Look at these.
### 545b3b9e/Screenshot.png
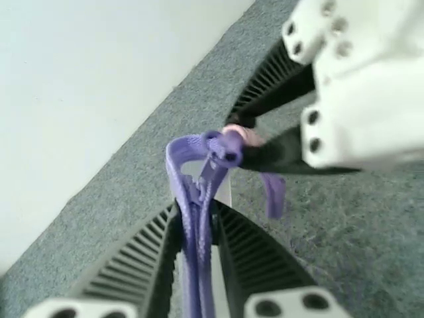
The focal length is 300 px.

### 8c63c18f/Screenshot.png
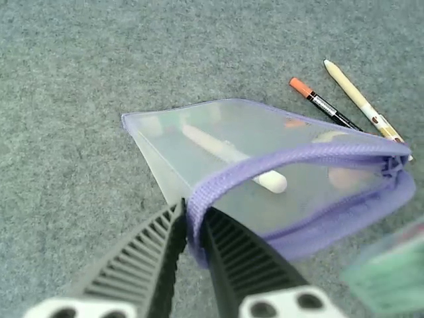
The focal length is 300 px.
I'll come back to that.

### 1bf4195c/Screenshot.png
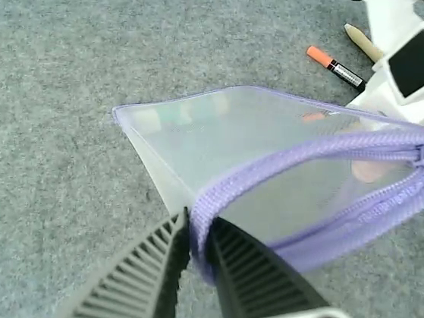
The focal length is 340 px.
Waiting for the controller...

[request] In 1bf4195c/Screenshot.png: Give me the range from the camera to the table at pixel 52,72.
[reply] I'd say 31.8 centimeters.
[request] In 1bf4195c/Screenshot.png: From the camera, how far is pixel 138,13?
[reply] Depth: 34.4 centimeters.
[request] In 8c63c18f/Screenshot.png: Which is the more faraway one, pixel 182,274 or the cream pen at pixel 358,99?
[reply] I'd go with the cream pen at pixel 358,99.
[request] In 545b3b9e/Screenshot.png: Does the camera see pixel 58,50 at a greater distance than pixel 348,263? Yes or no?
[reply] Yes.
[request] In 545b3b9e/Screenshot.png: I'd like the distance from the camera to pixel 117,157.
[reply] Around 52.4 centimeters.
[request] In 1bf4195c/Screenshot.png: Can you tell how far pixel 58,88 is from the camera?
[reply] Depth: 31.4 centimeters.
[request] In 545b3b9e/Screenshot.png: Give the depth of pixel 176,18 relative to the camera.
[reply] Maybe 49.4 centimeters.
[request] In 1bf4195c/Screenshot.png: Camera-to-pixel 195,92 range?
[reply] Roughly 32.3 centimeters from the viewpoint.
